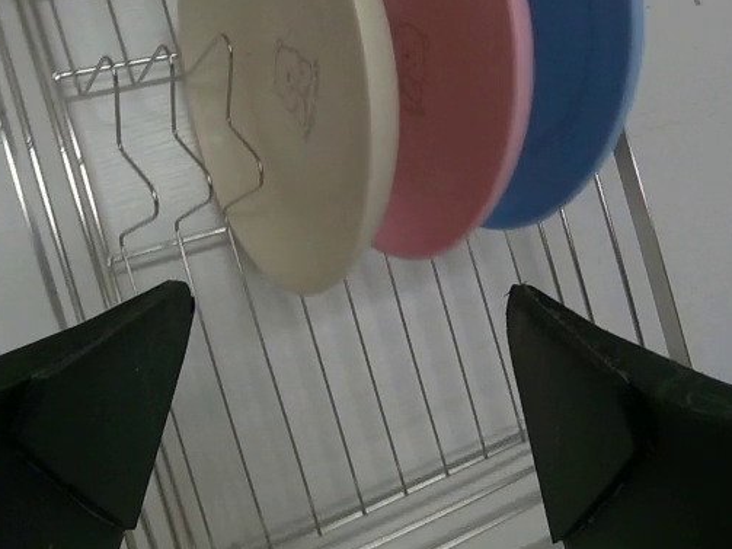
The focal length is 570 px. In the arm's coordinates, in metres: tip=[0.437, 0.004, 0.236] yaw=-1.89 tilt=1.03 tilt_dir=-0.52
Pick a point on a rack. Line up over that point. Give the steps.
Rack: pixel (342, 420)
Where the gripper would land: (247, 296)
Error right in the picture ≈ 0.063 m
Error up in the picture ≈ -0.080 m
Picture right, in the arm's axes = (cos(yaw), sin(yaw)) = (cos(-1.89), sin(-1.89)) = (-0.314, -0.949)
Picture up, in the arm's axes = (-sin(yaw), cos(yaw)) = (0.949, -0.314)
Move = error right × picture right + error up × picture up = 0.063 × (-0.314, -0.949) + (-0.080) × (0.949, -0.314) = (-0.096, -0.035) m
Target = tip + move = (0.437, 0.004) + (-0.096, -0.035) = (0.341, -0.031) m
Length of the move = √((-0.096)² + (-0.035)²) = 0.102 m
Lined up before moving (within 0.02 m)? 0.102 ≥ 0.02, so no
